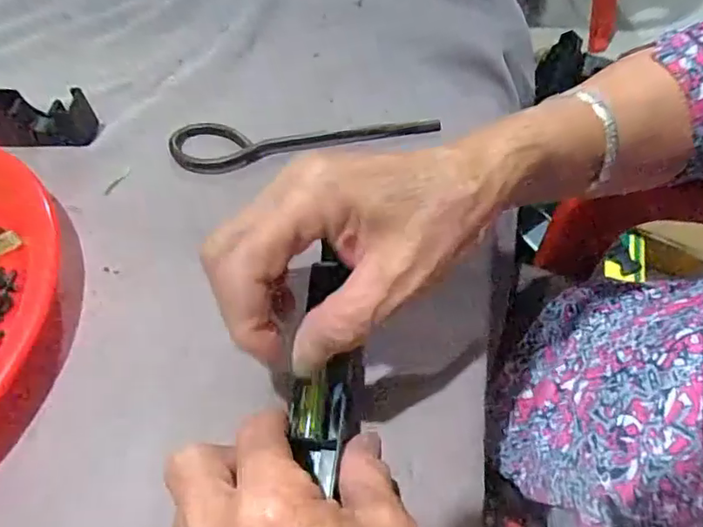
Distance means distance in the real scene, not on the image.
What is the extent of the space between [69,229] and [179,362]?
12.2 centimetres

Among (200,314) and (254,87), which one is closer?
(200,314)

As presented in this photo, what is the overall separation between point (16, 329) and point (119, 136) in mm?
147

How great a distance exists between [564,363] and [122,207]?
0.301m

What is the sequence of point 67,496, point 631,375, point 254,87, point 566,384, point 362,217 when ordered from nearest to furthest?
1. point 362,217
2. point 67,496
3. point 631,375
4. point 566,384
5. point 254,87

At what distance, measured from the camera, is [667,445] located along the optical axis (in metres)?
0.236

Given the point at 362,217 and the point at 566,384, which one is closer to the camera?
the point at 362,217

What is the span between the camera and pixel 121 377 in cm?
28.1

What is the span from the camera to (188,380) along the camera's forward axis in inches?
11.05

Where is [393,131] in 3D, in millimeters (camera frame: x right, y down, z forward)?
(28, -89, 373)

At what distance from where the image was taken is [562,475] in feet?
0.959

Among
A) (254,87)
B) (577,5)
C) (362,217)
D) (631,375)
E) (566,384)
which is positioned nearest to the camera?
(362,217)

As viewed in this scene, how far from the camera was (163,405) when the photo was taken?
27.8cm

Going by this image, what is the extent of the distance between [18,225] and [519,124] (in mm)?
282

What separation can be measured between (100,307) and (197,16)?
25.6 centimetres

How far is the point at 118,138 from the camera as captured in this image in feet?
1.250

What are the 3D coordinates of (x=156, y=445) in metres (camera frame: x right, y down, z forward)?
(-0.091, 0.086, 0.273)

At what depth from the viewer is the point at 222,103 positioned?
39.1 centimetres

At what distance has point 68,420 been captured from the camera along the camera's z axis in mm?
274

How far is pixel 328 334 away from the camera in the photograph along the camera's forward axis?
21.2cm

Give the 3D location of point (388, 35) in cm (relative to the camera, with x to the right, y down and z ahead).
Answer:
(2.9, -17.9, 43.4)

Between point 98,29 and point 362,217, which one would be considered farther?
point 98,29

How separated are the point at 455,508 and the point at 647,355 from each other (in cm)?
13.4
